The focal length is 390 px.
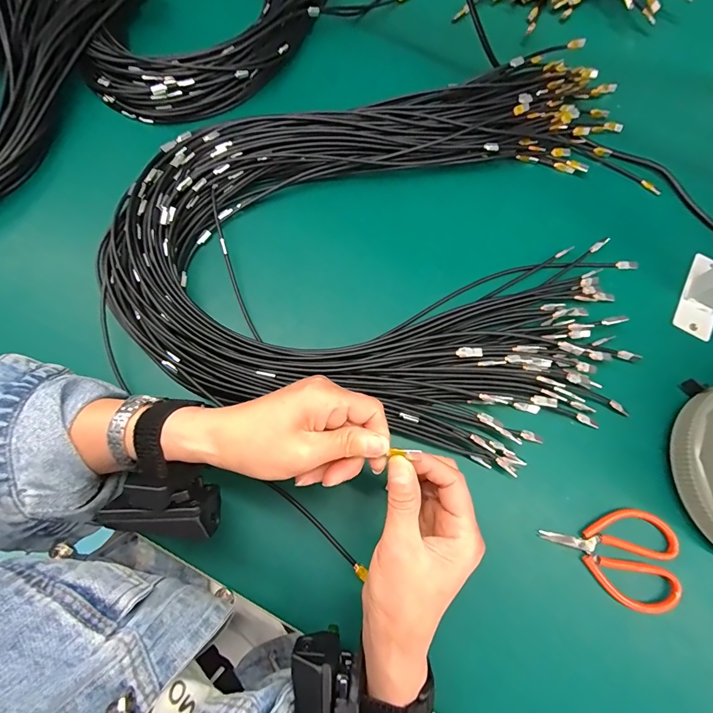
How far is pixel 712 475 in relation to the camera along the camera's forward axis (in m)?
0.32

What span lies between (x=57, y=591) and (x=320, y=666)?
0.15 metres

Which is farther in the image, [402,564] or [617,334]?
[617,334]

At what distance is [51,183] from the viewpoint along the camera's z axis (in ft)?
1.40

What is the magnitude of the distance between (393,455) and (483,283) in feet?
0.77

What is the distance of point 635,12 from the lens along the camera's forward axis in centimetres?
52.2

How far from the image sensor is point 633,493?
1.129ft

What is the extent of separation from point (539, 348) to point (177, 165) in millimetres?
388

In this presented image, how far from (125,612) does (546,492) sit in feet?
1.07

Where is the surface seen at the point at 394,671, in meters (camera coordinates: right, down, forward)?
(0.022, 0.183, 0.224)

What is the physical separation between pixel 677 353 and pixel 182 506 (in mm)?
466

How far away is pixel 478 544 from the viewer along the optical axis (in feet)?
0.76

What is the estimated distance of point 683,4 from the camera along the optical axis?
52.5cm

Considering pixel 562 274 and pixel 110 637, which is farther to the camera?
pixel 562 274

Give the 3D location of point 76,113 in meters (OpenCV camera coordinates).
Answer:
(-0.319, -0.277, 0.438)

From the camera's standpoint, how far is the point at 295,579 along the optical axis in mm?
318

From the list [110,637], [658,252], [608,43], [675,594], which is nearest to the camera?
[110,637]

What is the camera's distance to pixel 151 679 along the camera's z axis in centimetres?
20.7

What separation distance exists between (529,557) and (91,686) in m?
0.31

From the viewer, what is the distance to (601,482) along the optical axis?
348 millimetres

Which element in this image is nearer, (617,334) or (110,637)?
(110,637)

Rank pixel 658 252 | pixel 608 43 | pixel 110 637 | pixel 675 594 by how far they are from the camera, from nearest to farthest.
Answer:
pixel 110 637
pixel 675 594
pixel 658 252
pixel 608 43

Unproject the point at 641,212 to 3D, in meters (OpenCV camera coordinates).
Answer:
(0.331, -0.167, 0.448)
